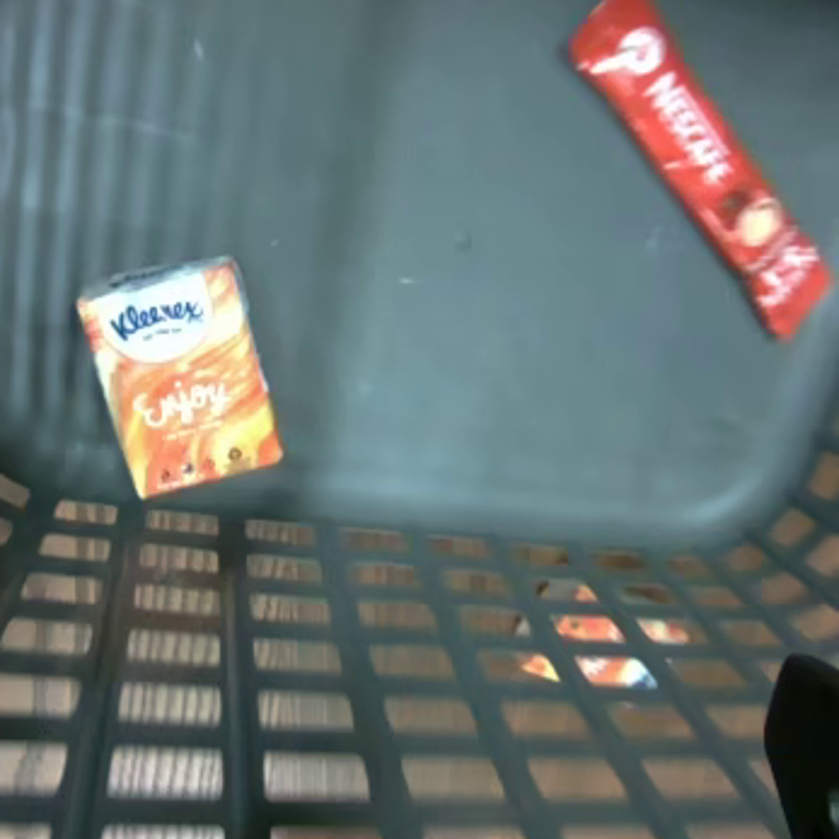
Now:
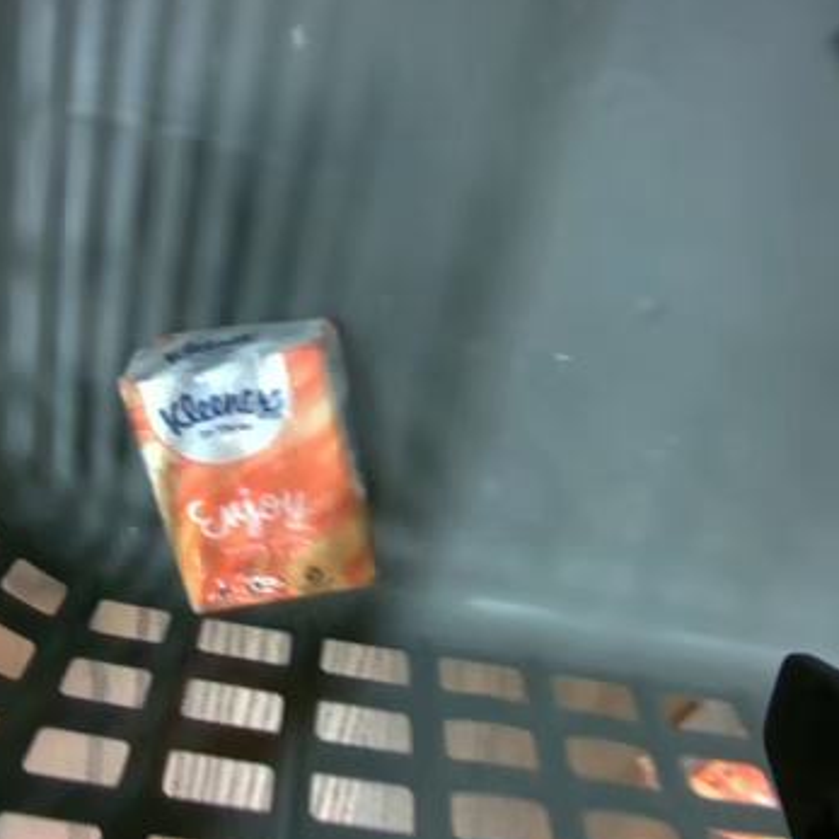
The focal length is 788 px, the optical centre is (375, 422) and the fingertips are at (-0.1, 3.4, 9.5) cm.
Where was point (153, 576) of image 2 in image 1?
[100, 481]
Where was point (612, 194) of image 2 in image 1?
[427, 157]
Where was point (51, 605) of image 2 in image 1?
[20, 501]
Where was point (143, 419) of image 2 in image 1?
[97, 329]
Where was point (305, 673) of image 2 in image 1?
[233, 540]
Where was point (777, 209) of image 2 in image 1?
[539, 166]
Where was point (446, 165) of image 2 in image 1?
[309, 138]
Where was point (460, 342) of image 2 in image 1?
[333, 272]
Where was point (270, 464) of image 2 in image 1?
[197, 361]
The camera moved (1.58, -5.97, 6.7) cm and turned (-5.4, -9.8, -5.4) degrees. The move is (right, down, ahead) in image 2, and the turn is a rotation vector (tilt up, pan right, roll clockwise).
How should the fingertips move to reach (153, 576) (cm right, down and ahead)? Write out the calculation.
Same point in image 1: (100, 481)
Lens distortion: small
Corrected for the turn = (100, 481) rotated by (5.4, 9.8, 5.4) degrees = (243, 387)
Parallax in y = 387 - 576 = -189 px
Pixels from centre = 387 - 422 = -35 px
Depth = (focal length · move down - pixels from centre · move ahead) / parallax = (788 · (-5.97) - (-35) · 6.7) / (-189) = (-4704.36 - (-234.5)) / (-189) = -4469.86 / (-189) = 23.7 cm
Right of the camera = (x - centre x) · depth / focal length = (153 - 375) · 23.7 / 788 = -6.7 cm
Down from the camera = (y - centre y) · depth / focal length = (576 - 422) · 23.7 / 788 = 4.6 cm
Offset = (right, down, depth) - fingertips = (-6.7, 4.6, 23.7) - (-0.1, 3.4, 9.5) = (-6.6, 1.2, 14.2) cm
Between the fingers? no
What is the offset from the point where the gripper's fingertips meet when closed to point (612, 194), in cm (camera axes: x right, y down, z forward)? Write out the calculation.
Same point in image 1: (427, 157)
Lens distortion: small
Corrected for the turn = (427, 157) rotated by (5.4, 9.8, 5.4) degrees = (600, 75)
Parallax in y = 75 - 194 = -119 px
Pixels from centre = 75 - 422 = -347 px
Depth = (focal length · move down - pixels from centre · move ahead) / parallax = (788 · (-5.97) - (-347) · 6.7) / (-119) = (-4704.36 - (-2324.9)) / (-119) = -2379.46 / (-119) = 20.0 cm
Right of the camera = (x - centre x) · depth / focal length = (612 - 375) · 20.0 / 788 = 6.0 cm
Down from the camera = (y - centre y) · depth / focal length = (194 - 422) · 20.0 / 788 = -5.8 cm
Offset = (right, down, depth) - fingertips = (6.0, -5.8, 20.0) - (-0.1, 3.4, 9.5) = (6.1, -9.2, 10.5) cm
Between the fingers? no
